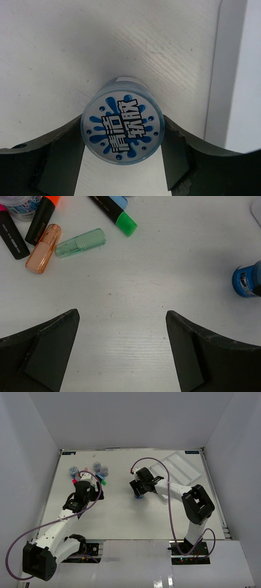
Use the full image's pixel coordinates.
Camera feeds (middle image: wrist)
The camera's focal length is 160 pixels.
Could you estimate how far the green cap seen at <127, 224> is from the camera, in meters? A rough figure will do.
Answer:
The green cap seen at <127, 224> sits about 0.26 meters away.
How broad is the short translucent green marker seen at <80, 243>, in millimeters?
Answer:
Probably around 25 millimeters.
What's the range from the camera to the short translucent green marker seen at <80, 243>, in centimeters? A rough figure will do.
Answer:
The depth is 26 centimeters.
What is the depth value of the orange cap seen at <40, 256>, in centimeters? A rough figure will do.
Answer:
That's 25 centimeters.
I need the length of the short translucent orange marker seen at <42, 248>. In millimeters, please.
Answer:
It's about 85 millimeters long.
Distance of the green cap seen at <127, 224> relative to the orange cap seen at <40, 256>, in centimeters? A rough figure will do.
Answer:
The distance is about 15 centimeters.
